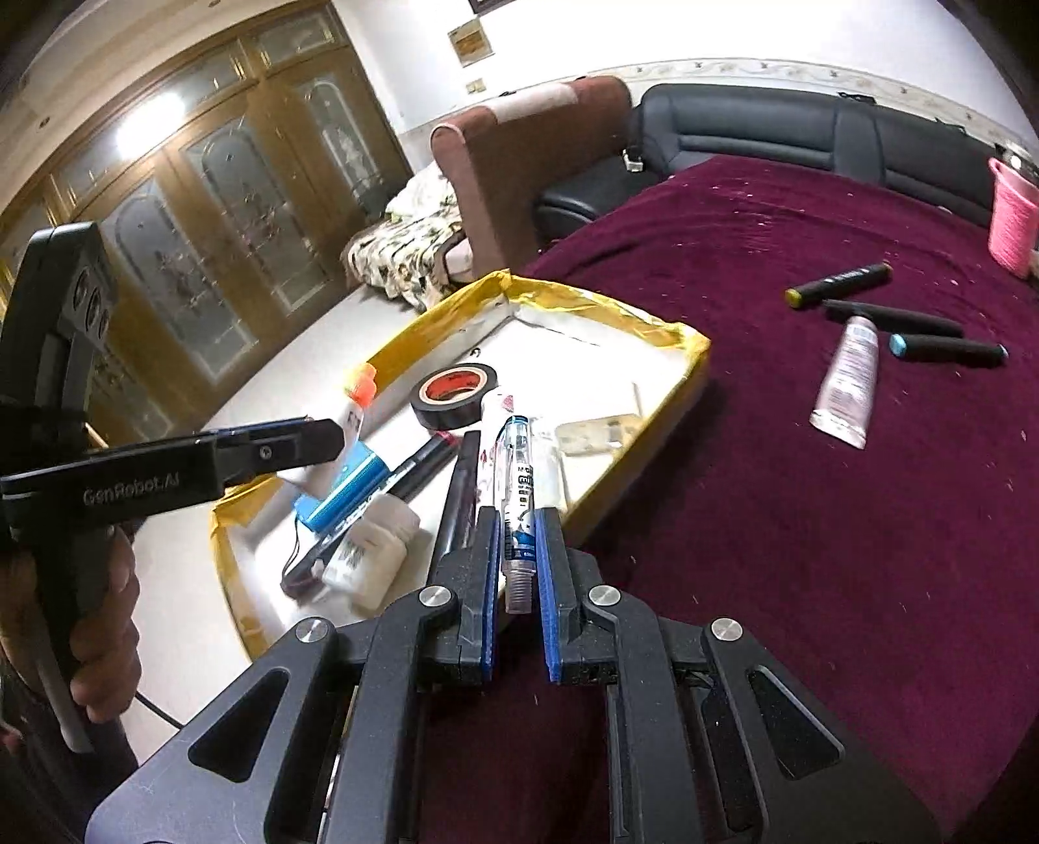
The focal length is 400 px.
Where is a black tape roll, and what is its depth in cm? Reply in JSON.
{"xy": [449, 411], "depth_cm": 23.6}
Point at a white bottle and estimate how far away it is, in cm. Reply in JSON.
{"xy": [373, 552], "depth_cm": 17.6}
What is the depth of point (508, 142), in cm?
108.2
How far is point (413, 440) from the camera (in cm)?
25.9
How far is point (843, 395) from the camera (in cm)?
17.6
